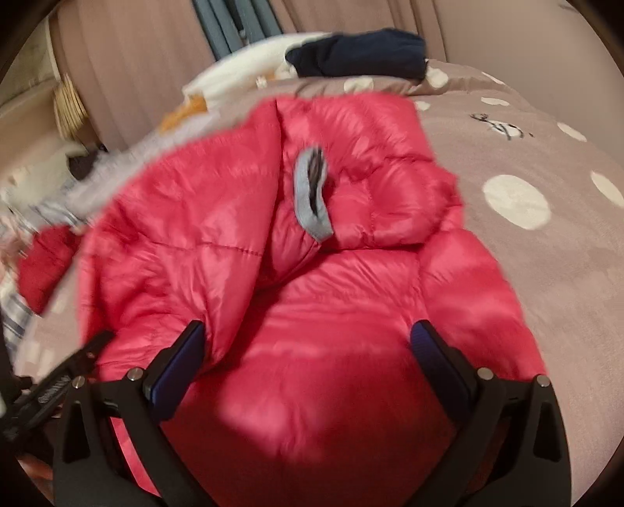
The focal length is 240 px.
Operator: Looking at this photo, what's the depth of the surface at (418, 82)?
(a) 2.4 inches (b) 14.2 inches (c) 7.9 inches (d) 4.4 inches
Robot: (b) 14.2 inches
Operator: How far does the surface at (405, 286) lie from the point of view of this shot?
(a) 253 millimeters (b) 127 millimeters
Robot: (b) 127 millimeters
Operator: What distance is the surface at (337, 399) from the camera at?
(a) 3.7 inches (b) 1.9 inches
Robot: (a) 3.7 inches
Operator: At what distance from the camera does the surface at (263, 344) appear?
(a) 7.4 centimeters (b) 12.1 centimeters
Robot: (b) 12.1 centimeters
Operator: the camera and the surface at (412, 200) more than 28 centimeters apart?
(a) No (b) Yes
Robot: (a) No
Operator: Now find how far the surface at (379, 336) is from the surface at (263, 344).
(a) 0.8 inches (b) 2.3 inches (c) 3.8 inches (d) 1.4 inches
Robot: (b) 2.3 inches
